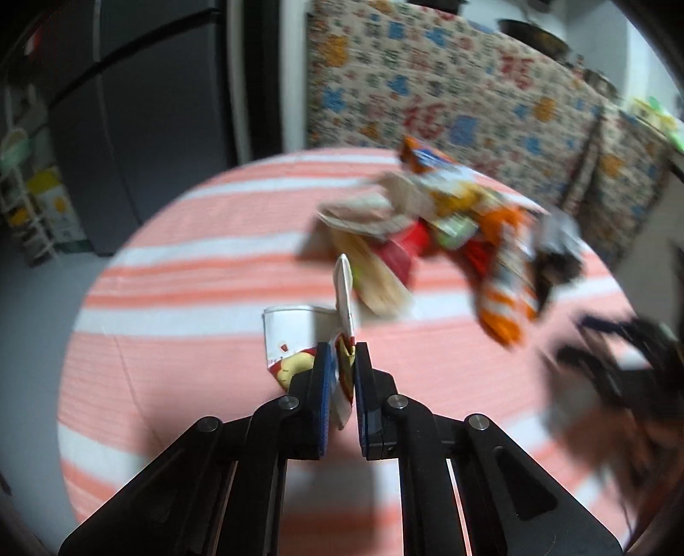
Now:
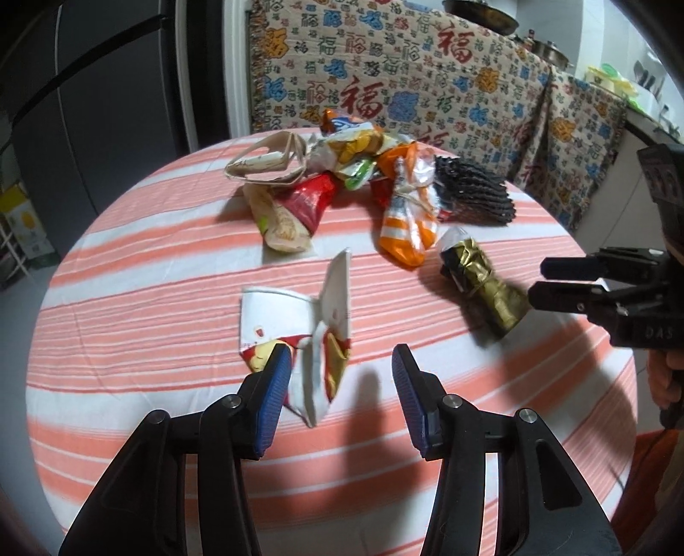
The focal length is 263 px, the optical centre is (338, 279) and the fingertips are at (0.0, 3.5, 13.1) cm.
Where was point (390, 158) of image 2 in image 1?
[494, 221]
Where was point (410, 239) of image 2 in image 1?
[516, 319]
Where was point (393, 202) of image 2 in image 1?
[497, 271]
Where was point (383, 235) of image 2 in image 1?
[487, 308]
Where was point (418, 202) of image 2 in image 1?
[521, 275]
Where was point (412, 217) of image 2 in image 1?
[517, 293]
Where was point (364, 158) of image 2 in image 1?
[464, 214]
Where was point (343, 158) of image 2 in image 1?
[443, 212]
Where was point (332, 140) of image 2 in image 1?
[436, 189]
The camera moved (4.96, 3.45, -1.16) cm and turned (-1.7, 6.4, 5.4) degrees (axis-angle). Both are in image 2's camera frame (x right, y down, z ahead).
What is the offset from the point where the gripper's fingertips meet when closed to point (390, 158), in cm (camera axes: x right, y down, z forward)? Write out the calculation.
Same point in image 1: (494, 221)
Lens distortion: too large to triangulate
Estimated depth ≈ 20.3 cm
Right of the camera ≈ 4.4 cm
Down from the camera ≈ -10.3 cm
Offset = (right, down, depth) - fingertips = (4.4, -10.3, 20.3) - (0.0, 3.5, 13.1) = (4.4, -13.8, 7.2) cm
Between the fingers? no
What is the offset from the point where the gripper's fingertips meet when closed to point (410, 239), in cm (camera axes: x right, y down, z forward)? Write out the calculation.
Same point in image 1: (516, 319)
Lens distortion: too large to triangulate
Estimated depth ≈ 18.6 cm
Right of the camera ≈ 5.3 cm
Down from the camera ≈ -3.0 cm
Offset = (right, down, depth) - fingertips = (5.3, -3.0, 18.6) - (0.0, 3.5, 13.1) = (5.3, -6.5, 5.5) cm
Between the fingers? no
